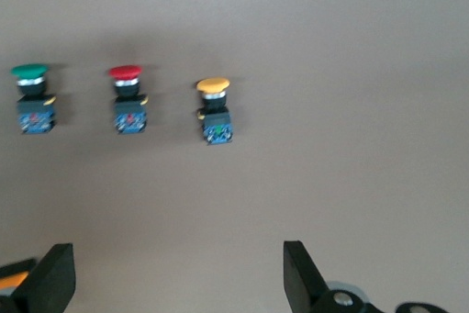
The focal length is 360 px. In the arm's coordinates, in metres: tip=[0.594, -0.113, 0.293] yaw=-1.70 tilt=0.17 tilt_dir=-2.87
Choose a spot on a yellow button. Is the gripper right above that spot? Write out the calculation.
Yellow button: pixel (211, 85)
Going straight down, the gripper lands at: (175, 102)
Gap right in the picture ≈ 0.044 m
Gap up in the picture ≈ 0.024 m
Picture right, in the arm's axes = (cos(yaw), sin(yaw)) = (cos(-1.70), sin(-1.70)) = (-0.129, -0.992)
Picture up, in the arm's axes = (-sin(yaw), cos(yaw)) = (0.992, -0.129)
Move = gap right × picture right + gap up × picture up = 0.044 × (-0.129, -0.992) + 0.024 × (0.992, -0.129) = (0.018, -0.047) m
Goal = tip + move = (0.594, -0.113) + (0.018, -0.047) = (0.612, -0.160) m
Length of the move = √(0.018² + (-0.047)²) = 0.050 m
Lined up (within 0.02 m)? 0.050 ≥ 0.02, so no
